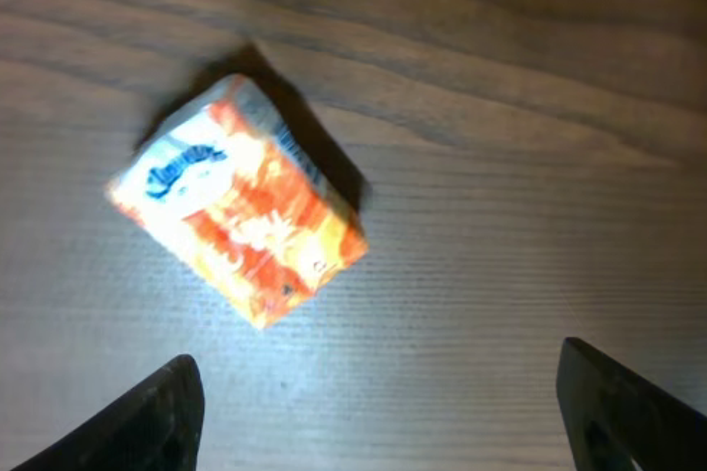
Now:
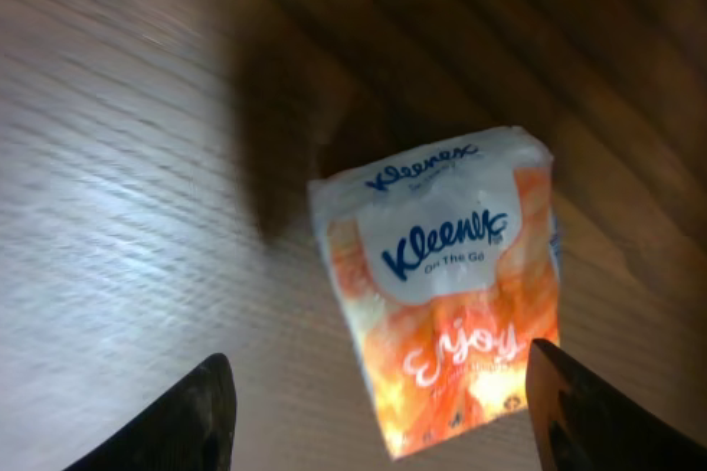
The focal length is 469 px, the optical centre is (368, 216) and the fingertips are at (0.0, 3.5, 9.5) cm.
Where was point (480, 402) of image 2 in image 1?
[299, 274]
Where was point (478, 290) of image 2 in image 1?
[230, 197]
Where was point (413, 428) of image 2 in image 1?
[254, 304]
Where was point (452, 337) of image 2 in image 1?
[238, 232]
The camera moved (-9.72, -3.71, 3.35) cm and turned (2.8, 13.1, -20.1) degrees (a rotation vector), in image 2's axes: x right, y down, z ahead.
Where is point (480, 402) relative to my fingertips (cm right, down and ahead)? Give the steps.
Same point in image 1: (299, 274)
Lens distortion: small
With the camera's turn undone = (299, 274) rotated by (-2.8, -13.1, 20.1) degrees = (163, 253)
Parallax in x = 163 - 480 = -317 px
Pixels from centre = 163 - 368 = -205 px
Depth = (focal length · move right - pixels from centre · move ahead) / parallax = (469 · (-9.72) - (-205) · 3.35) / (-317) = (-4558.68 - (-686.75)) / (-317) = -3871.93 / (-317) = 12.2 cm
Right of the camera = (x - centre x) · depth / focal length = (480 - 368) · 12.2 / 469 = 2.9 cm
Down from the camera = (y - centre y) · depth / focal length = (402 - 216) · 12.2 / 469 = 4.8 cm
Offset = (right, down, depth) - fingertips = (2.9, 4.8, 12.2) - (0.0, 3.5, 9.5) = (2.9, 1.3, 2.7) cm
Between the fingers? no
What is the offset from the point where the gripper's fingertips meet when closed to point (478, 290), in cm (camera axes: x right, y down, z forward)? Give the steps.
Same point in image 1: (230, 197)
Lens distortion: small
With the camera's turn undone = (230, 197) rotated by (-2.8, -13.1, 20.1) degrees = (119, 148)
Parallax in x = 119 - 478 = -359 px
Pixels from centre = 119 - 368 = -249 px
Depth = (focal length · move right - pixels from centre · move ahead) / parallax = (469 · (-9.72) - (-249) · 3.35) / (-359) = (-4558.68 - (-834.15)) / (-359) = -3724.53 / (-359) = 10.4 cm
Right of the camera = (x - centre x) · depth / focal length = (478 - 368) · 10.4 / 469 = 2.4 cm
Down from the camera = (y - centre y) · depth / focal length = (290 - 216) · 10.4 / 469 = 1.6 cm
Offset = (right, down, depth) - fingertips = (2.4, 1.6, 10.4) - (0.0, 3.5, 9.5) = (2.4, -1.9, 0.9) cm
Between the fingers? no
